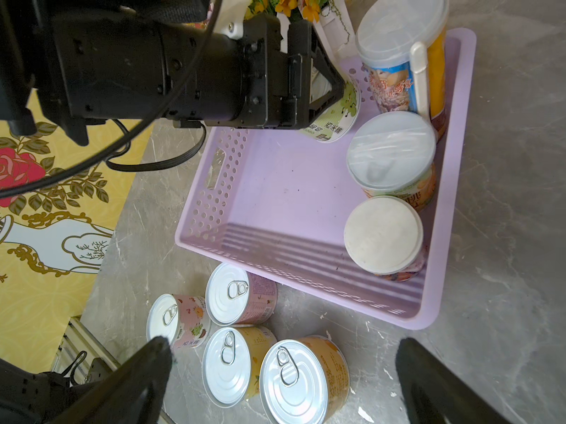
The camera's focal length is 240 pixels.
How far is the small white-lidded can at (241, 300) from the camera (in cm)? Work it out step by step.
True span ≈ 9.4 cm
Edge pixels: (207, 287), (272, 313)
Apparent span = sqrt((272 - 207)^2 + (313 - 287)^2) = 70 px
Distance from the camera = focal length * true span / apparent span = 240 * 9.4 / 70 = 32.2 cm
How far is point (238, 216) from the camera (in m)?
0.423
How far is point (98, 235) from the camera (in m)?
0.665
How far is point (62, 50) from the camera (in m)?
0.114
